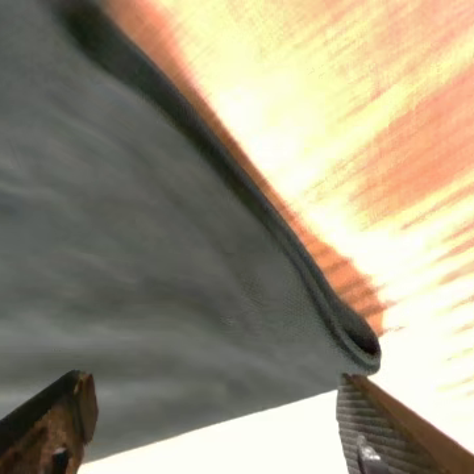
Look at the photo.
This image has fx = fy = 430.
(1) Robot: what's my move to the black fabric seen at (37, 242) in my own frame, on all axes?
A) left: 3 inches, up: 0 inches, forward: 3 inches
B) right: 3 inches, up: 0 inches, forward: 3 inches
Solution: A) left: 3 inches, up: 0 inches, forward: 3 inches
